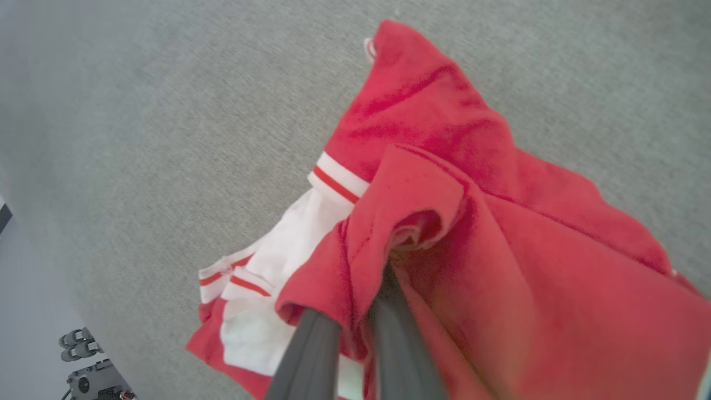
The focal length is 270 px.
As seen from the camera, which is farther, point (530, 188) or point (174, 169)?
point (174, 169)

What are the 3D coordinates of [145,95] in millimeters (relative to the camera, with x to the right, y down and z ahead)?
(-139, -69, 178)

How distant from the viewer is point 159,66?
0.585ft

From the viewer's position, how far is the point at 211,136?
160 millimetres

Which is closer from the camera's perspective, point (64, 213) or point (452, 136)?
point (452, 136)

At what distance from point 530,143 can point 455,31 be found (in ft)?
0.228

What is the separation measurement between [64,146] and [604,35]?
13.94 inches

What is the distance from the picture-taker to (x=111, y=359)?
6.80 inches

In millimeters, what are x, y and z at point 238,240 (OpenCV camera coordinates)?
(-63, 23, 148)

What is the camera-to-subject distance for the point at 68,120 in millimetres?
199

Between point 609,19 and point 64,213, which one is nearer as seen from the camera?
point 609,19

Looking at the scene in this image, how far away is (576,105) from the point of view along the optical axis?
12.2 centimetres

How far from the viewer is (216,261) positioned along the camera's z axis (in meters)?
0.150

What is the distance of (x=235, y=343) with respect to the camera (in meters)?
0.119

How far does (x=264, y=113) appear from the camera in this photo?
0.503 ft

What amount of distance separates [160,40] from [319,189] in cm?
16.6

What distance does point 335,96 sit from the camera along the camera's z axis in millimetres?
146

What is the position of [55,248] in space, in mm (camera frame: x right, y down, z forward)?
(-223, 37, 194)

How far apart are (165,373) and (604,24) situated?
12.03 inches

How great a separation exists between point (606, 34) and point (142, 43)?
282 millimetres

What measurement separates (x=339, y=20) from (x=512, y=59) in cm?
9.5
